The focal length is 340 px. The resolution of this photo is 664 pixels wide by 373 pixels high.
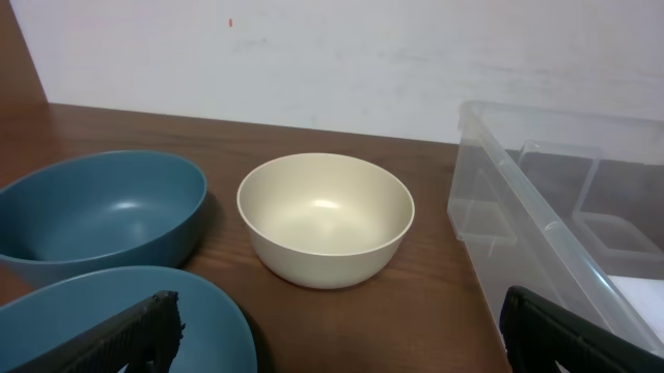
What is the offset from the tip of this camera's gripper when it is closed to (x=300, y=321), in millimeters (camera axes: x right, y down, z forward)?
(-27, 75, 176)

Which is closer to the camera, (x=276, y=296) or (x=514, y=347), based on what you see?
(x=514, y=347)

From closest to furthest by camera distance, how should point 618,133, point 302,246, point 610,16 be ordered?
point 302,246, point 618,133, point 610,16

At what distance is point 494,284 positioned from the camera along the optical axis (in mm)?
282

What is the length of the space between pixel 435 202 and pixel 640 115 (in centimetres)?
42.7

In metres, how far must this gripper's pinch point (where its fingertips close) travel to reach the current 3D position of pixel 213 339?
0.152

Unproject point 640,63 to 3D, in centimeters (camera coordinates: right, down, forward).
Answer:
(47.7, -19.3, 52.1)

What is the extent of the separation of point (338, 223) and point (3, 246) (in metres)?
0.285

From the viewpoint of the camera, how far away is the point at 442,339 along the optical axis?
0.887ft

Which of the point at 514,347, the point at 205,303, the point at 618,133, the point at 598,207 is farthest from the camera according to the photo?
the point at 598,207

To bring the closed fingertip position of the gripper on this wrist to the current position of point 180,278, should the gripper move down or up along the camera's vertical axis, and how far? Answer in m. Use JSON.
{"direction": "down", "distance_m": 0.026}

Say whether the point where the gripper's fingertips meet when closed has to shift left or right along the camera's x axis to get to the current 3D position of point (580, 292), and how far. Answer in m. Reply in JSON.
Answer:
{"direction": "right", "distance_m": 0.123}

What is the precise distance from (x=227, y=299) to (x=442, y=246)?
24.8cm

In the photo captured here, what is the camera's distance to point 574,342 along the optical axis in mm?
66

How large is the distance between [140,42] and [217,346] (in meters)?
0.539

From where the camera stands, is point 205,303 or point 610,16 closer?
point 205,303

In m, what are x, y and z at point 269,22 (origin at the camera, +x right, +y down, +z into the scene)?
(-0.102, -0.257, 0.521)

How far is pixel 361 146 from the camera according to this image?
0.571m

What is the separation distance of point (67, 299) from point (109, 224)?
0.144m

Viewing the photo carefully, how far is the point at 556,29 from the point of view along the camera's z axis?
1.648 feet

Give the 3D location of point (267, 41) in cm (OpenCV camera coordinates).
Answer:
(-10.8, -23.3, 53.8)

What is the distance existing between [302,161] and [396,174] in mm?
175

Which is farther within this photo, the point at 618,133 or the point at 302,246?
the point at 618,133

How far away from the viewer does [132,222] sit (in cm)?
34.4

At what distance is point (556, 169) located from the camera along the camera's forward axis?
1.366ft

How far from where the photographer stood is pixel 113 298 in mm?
223

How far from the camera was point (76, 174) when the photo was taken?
33.2cm
